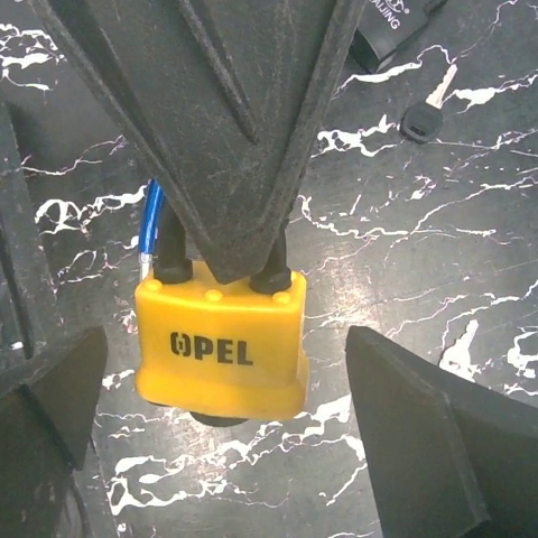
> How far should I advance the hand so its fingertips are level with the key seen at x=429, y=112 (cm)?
~22.8 cm
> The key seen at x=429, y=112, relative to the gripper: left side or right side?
Right
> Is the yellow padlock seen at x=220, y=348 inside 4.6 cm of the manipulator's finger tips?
Yes
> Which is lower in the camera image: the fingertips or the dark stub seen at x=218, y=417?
The dark stub seen at x=218, y=417
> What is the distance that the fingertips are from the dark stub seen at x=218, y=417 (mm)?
~26 mm
